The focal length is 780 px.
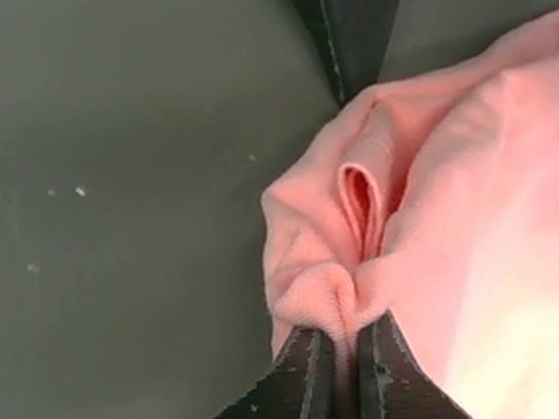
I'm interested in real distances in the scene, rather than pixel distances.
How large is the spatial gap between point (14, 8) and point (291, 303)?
0.10 metres

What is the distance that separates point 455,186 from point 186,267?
0.07m

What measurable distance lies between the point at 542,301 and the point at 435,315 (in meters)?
0.06

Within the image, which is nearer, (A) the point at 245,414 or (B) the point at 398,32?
(A) the point at 245,414

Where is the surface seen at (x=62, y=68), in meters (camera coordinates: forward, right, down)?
(0.192, -0.051, -0.034)

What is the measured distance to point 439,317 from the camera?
0.613 feet

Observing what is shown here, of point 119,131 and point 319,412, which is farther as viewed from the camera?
point 119,131

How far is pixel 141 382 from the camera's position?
20.2 cm

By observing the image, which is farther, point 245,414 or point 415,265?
point 415,265

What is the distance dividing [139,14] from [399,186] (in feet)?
0.26

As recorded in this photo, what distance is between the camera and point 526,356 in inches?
8.86

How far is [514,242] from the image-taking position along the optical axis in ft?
0.72

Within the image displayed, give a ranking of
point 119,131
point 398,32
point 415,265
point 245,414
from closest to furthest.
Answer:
point 245,414, point 415,265, point 119,131, point 398,32

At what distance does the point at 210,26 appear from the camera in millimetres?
207

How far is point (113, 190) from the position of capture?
0.20 metres

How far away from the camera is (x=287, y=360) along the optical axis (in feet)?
0.39

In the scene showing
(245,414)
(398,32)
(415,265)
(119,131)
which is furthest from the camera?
(398,32)

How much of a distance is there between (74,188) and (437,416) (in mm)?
126

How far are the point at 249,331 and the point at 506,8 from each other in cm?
13.3

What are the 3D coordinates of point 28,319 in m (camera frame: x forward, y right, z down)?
(0.190, -0.059, 0.026)

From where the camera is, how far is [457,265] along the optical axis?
191 mm

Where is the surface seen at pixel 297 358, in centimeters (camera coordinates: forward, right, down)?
(11.9, 0.3, 2.3)

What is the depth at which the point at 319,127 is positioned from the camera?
22.1cm
